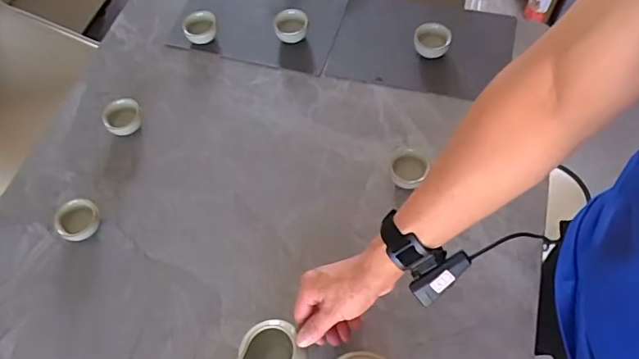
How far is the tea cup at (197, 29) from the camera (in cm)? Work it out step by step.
Opposite edges: (181, 27), (217, 27)
Actual size: about 6.1 cm
Size in pixels = 217 - 181 = 36 px
Focal length: about 490 px
Distance from the camera = focal length * actual size / size in pixels = 490 * 6.1 / 36 = 83.0 cm
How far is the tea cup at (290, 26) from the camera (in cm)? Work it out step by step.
Opposite edges: (273, 23), (308, 23)
Actual size: about 6.1 cm
Size in pixels = 308 - 273 = 35 px
Distance from the camera = focal length * actual size / size in pixels = 490 * 6.1 / 35 = 85.4 cm
